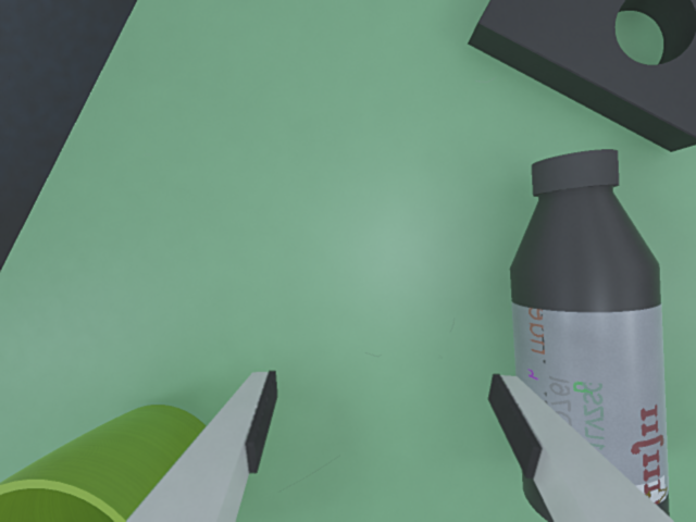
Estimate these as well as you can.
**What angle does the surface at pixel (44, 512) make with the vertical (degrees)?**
5 deg

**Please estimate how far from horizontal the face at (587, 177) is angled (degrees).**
11 deg

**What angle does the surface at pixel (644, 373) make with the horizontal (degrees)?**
16 deg

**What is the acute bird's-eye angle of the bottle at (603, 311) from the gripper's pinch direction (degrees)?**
85 deg

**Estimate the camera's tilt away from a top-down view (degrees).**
4 deg

